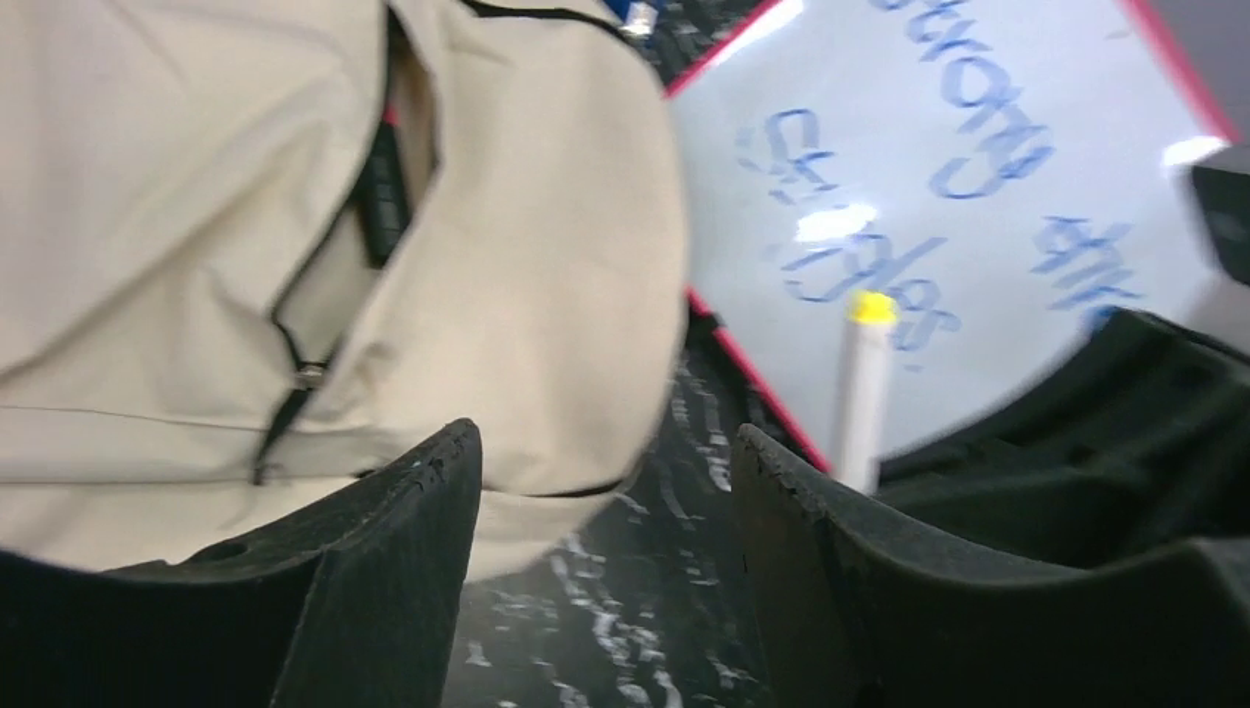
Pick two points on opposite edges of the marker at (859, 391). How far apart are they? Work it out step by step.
Actual size ≈ 1.3 cm
Edges: (839, 389), (886, 394)
Apparent size = √((886 - 839)² + (394 - 389)²) = 47 px
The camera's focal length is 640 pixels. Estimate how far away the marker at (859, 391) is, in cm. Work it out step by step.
Distance from the camera = focal length × actual size / apparent size = 640 × 1.3 / 47 = 17.7 cm
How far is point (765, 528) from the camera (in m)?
0.114
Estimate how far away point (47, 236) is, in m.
0.240
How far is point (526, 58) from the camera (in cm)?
35.8
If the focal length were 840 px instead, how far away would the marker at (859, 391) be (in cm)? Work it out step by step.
Distance from the camera = focal length × actual size / apparent size = 840 × 1.3 / 47 = 23.2 cm
